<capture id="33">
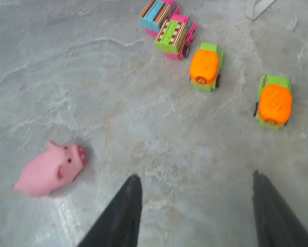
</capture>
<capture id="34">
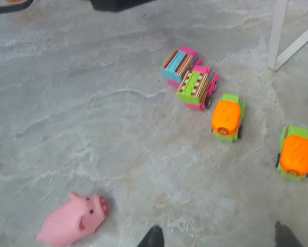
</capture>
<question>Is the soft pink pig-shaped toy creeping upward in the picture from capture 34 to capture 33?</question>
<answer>yes</answer>
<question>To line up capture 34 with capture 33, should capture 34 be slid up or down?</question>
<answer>up</answer>
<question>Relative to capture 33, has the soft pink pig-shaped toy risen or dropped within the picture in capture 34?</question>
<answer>dropped</answer>
